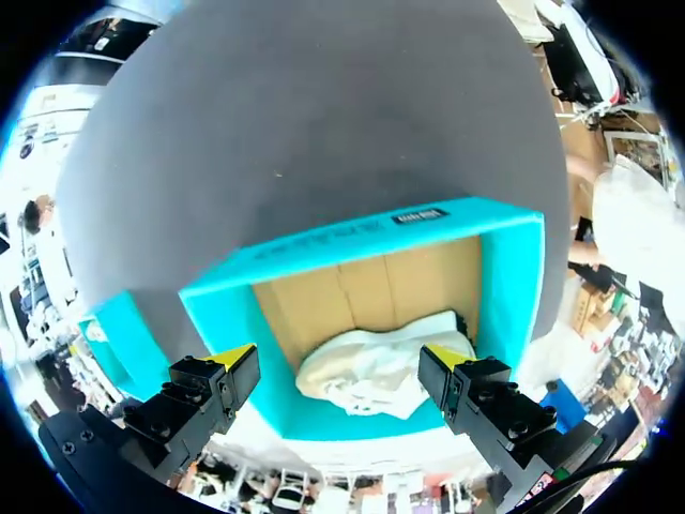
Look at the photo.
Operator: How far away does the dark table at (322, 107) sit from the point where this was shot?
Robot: 248 mm
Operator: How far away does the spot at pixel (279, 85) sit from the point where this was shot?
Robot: 238 mm
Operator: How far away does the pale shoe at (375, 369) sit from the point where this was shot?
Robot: 276 mm
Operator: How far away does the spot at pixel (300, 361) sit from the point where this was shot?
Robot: 387 mm
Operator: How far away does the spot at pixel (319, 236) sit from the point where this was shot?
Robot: 251 mm
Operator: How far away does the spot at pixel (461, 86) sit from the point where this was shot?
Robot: 212 mm
